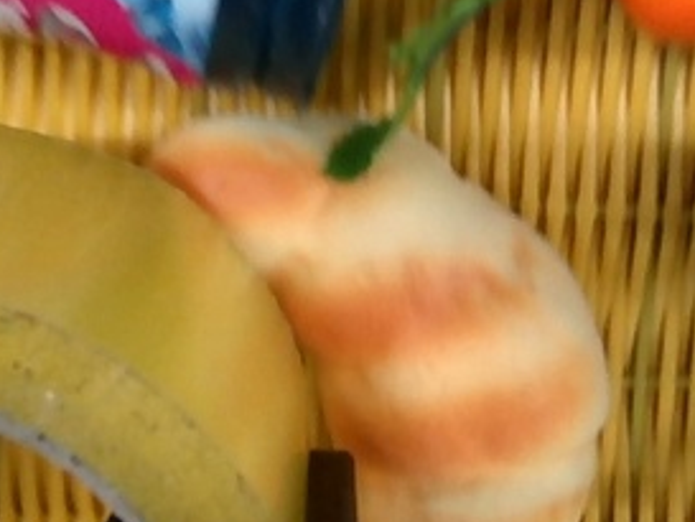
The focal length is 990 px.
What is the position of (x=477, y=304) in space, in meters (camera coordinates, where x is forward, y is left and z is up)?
(0.160, -0.021, -0.007)

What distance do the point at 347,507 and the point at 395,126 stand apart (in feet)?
0.204

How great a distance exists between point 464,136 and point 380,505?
0.224 feet

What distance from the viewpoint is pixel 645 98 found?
7.26 inches

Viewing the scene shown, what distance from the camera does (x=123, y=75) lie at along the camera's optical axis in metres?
0.182

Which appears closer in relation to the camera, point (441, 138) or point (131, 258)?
point (131, 258)

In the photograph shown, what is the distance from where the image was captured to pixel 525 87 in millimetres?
183

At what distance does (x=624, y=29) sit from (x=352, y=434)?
0.293ft

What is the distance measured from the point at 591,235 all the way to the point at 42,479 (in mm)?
124

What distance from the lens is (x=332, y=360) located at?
16.2cm

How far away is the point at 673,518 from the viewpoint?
0.685 feet

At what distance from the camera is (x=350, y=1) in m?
0.177

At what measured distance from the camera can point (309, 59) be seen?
0.147 m

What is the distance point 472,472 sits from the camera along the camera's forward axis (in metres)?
0.162

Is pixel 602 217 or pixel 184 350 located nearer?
pixel 184 350

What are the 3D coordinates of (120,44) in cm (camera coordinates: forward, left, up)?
(14.4, 3.4, 3.3)

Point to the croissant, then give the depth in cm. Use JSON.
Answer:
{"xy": [449, 367], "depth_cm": 15.9}

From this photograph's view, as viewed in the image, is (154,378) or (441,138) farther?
(441,138)
